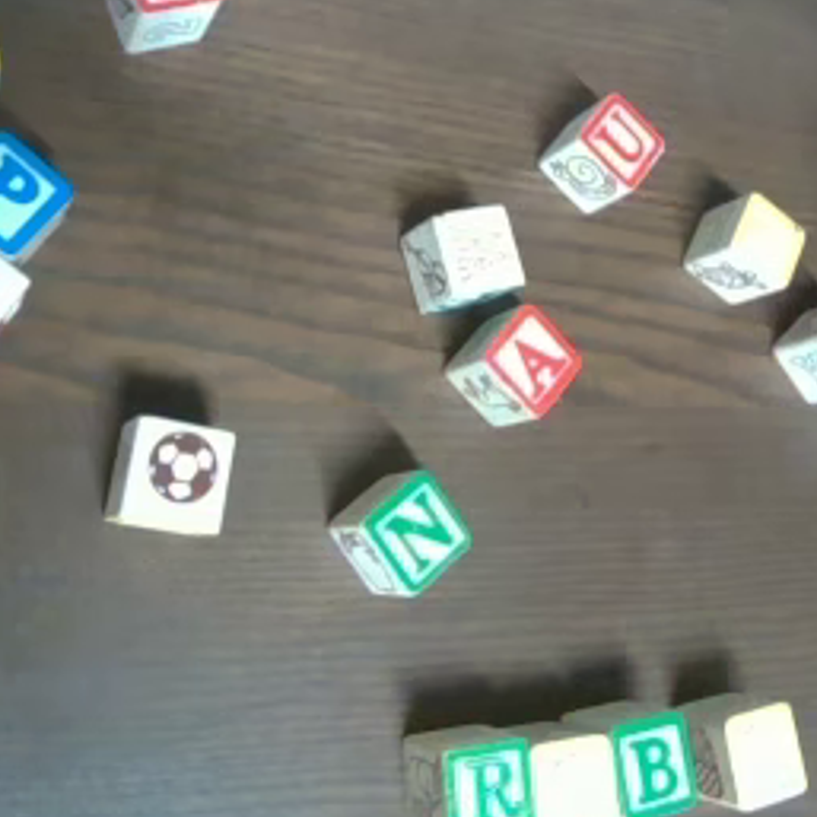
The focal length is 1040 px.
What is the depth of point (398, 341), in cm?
37.5
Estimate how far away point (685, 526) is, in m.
0.398
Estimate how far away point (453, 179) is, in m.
0.402
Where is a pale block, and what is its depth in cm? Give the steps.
Location: (176, 456)
Edges: (116, 467), (226, 485)
Size in pixels = √((226 - 116)² + (485 - 467)²) = 111 px
Actual size ≈ 3.3 cm
Depth = focal length · actual size / size in pixels = 1040 · 3.3 / 111 = 30.9 cm
